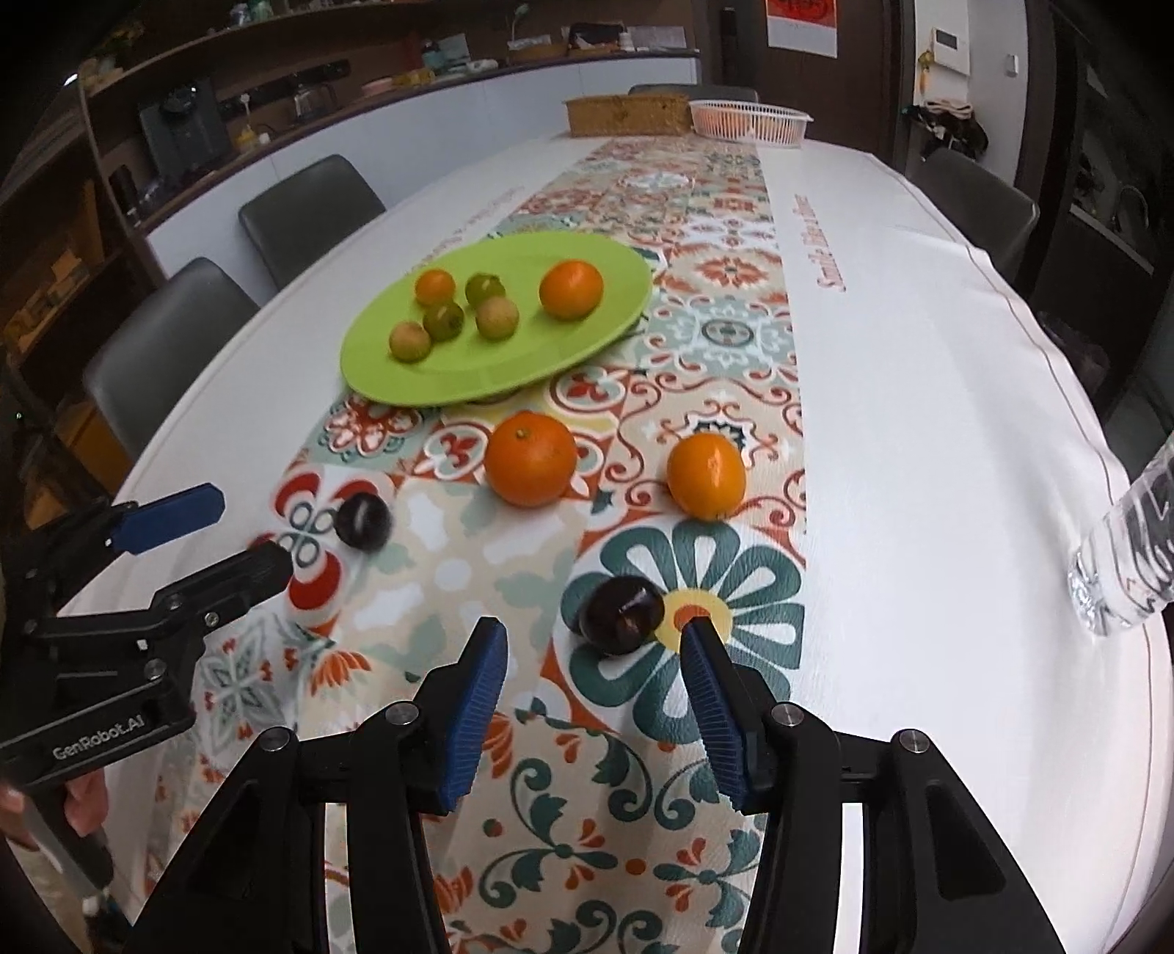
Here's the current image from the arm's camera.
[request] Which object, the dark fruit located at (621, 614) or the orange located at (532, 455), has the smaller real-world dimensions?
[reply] dark fruit
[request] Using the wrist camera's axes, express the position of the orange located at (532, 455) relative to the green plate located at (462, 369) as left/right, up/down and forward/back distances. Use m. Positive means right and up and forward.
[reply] [0.054, -0.062, -0.077]
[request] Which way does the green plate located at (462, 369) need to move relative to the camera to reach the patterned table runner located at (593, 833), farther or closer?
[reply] closer
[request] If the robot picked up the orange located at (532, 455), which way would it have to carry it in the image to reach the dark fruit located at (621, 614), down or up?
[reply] down
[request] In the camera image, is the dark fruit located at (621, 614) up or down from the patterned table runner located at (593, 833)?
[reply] up
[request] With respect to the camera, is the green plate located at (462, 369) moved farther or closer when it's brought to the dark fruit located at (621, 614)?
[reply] closer
